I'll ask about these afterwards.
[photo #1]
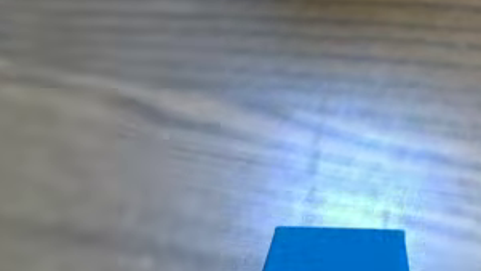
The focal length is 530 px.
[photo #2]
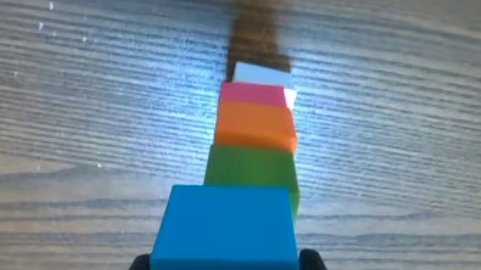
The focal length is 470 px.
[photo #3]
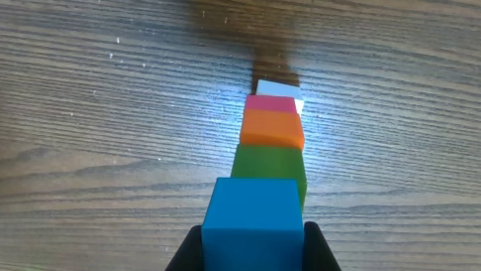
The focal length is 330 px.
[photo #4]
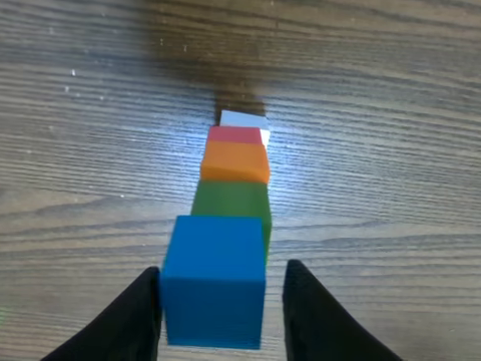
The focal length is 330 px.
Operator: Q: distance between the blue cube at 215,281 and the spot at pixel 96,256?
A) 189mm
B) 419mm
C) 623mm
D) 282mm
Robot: A)
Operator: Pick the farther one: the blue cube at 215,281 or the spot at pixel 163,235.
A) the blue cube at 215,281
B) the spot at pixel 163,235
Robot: B)
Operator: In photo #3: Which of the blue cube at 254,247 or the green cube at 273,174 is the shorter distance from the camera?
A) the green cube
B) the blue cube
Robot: B)
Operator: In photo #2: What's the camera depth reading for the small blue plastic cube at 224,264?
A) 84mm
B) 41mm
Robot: A)
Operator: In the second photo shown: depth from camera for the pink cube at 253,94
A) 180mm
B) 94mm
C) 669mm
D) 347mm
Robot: A)
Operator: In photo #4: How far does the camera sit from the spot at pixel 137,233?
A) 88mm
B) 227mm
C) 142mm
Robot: B)
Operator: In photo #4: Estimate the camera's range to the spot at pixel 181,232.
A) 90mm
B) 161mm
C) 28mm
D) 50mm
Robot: A)
